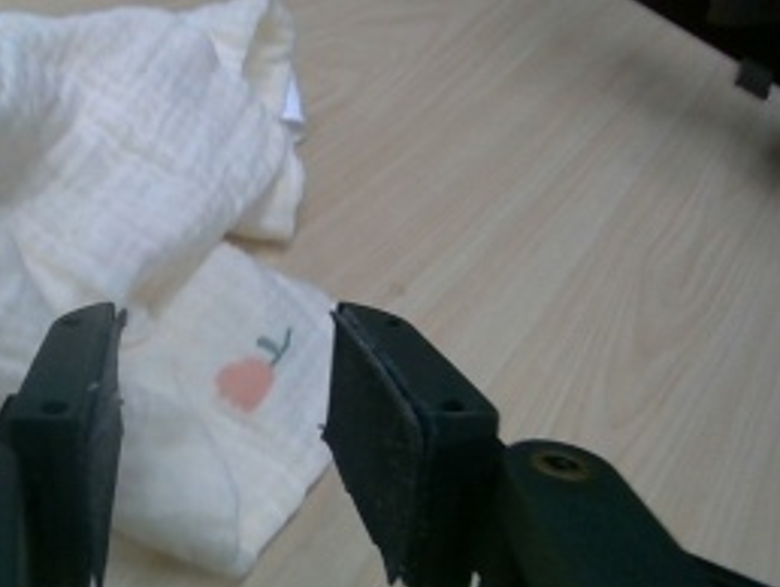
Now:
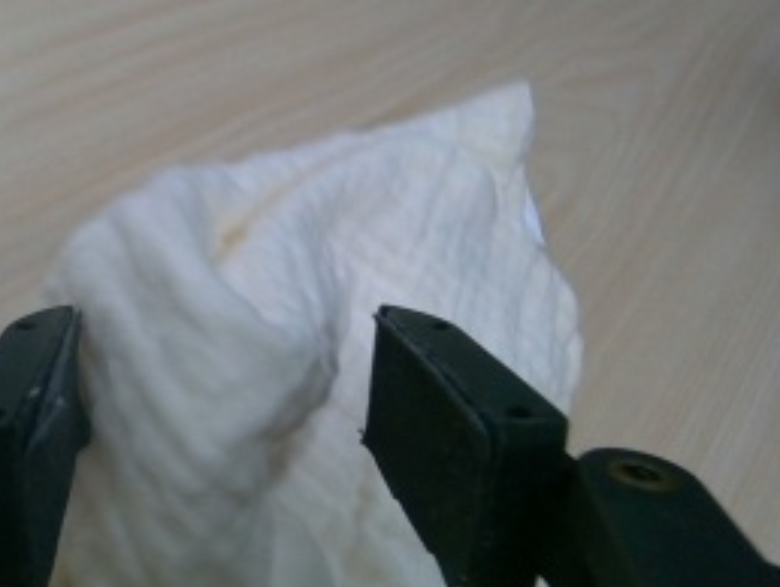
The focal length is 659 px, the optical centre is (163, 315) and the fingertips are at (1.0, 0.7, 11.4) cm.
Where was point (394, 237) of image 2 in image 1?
[118, 71]
